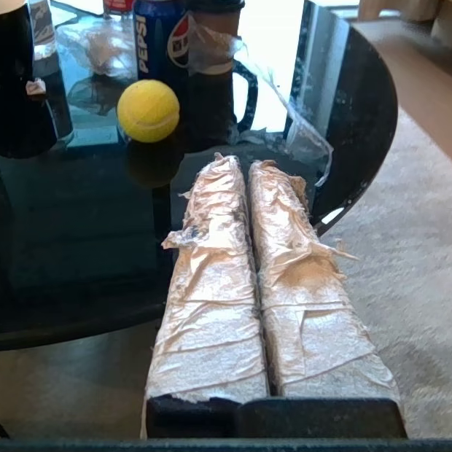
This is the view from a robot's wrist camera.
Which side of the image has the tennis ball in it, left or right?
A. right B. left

B

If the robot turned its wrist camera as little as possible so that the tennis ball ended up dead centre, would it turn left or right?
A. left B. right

A

